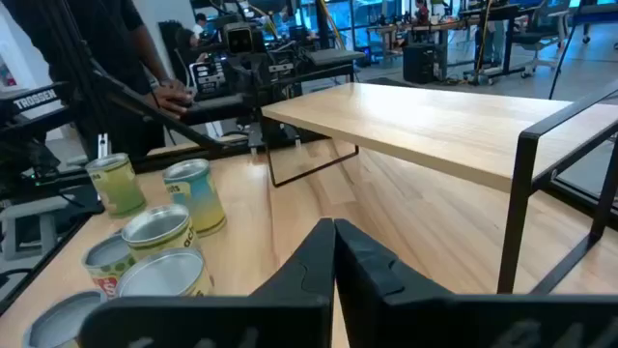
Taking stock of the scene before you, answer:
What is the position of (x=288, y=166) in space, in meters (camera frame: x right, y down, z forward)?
(-0.034, -0.021, 0.638)

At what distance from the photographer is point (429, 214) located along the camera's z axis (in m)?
0.426

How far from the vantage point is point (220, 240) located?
436 mm

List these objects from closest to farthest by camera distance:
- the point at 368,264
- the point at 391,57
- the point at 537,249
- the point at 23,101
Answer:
the point at 368,264 < the point at 537,249 < the point at 23,101 < the point at 391,57

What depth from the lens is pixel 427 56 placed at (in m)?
3.519

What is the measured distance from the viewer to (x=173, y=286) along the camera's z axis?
0.760ft

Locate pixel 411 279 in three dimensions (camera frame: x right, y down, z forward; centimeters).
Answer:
(2.2, 2.1, 6.3)

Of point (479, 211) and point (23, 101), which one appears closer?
point (479, 211)

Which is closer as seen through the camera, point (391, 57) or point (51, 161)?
point (51, 161)

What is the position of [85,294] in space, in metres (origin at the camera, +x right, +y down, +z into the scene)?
(-0.205, 0.110, 0.288)

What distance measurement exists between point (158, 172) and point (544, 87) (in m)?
3.604

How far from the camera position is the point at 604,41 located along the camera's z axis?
413.0cm

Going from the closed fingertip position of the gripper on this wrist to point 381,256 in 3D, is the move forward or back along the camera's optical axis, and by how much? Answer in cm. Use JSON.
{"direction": "back", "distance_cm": 3.5}

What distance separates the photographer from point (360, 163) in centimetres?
60.6

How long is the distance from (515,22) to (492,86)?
812 mm

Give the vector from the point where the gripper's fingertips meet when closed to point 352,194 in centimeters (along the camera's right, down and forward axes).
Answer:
(6.6, 1.0, 39.1)

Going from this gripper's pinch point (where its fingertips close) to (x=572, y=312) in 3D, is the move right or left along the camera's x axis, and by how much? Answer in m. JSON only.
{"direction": "right", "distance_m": 0.019}

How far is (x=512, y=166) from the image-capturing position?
22.0cm

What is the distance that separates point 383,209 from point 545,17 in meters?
4.200

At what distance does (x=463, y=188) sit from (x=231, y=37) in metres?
0.460

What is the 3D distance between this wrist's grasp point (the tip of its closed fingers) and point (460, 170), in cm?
16.6

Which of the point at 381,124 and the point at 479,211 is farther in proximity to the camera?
the point at 479,211

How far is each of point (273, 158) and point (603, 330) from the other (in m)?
0.671

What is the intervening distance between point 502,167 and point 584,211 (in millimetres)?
272

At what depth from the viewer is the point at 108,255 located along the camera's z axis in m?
0.350

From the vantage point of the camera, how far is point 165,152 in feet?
2.616

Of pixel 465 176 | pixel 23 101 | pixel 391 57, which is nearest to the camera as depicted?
pixel 465 176
